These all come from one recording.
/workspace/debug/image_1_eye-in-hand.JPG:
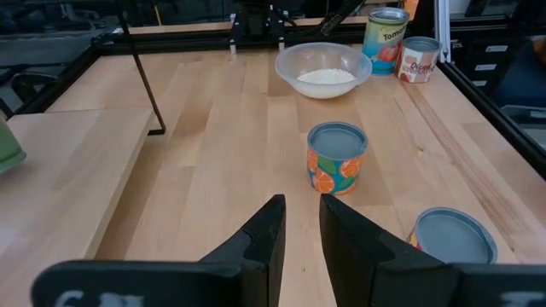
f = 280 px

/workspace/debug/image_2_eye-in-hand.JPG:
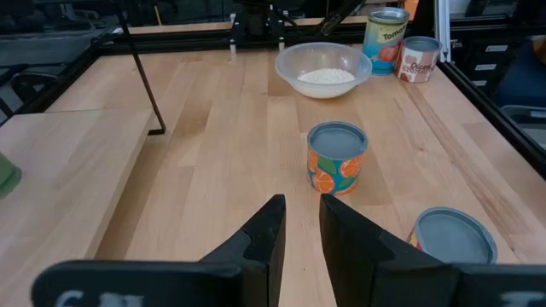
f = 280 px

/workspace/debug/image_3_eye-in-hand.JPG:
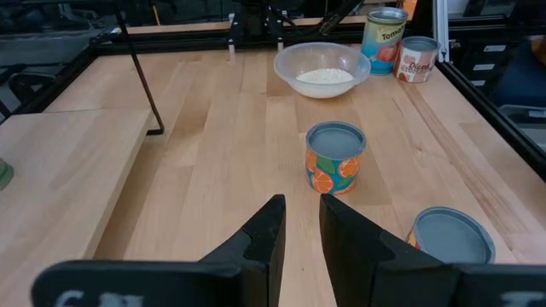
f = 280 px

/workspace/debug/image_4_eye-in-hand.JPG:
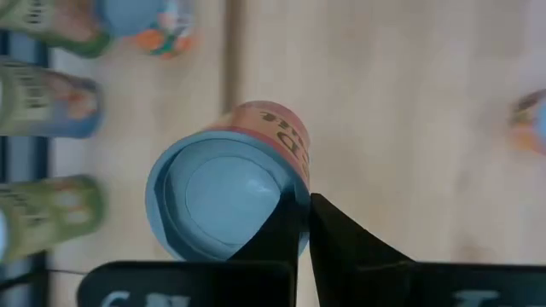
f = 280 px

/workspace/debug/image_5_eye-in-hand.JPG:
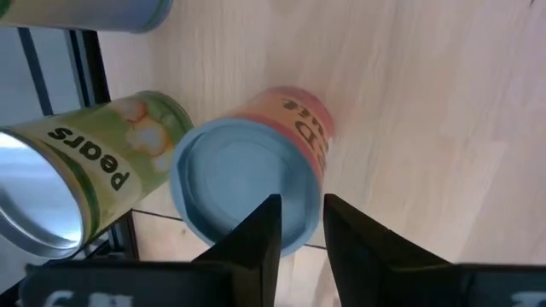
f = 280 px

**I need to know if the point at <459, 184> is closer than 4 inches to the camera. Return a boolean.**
False

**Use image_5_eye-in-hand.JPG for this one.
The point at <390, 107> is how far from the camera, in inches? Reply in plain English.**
Depth: 8.0 inches.

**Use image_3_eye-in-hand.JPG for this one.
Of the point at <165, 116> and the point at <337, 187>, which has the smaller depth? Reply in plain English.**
The point at <337, 187> is closest.

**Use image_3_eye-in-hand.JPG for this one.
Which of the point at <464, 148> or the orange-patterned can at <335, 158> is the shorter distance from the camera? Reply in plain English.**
It looks like the orange-patterned can at <335, 158> is nearer.

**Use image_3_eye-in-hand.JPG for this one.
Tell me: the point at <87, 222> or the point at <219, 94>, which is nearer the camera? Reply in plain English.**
The point at <87, 222> is closest.

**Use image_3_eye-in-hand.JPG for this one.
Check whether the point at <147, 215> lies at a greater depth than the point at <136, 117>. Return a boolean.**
False

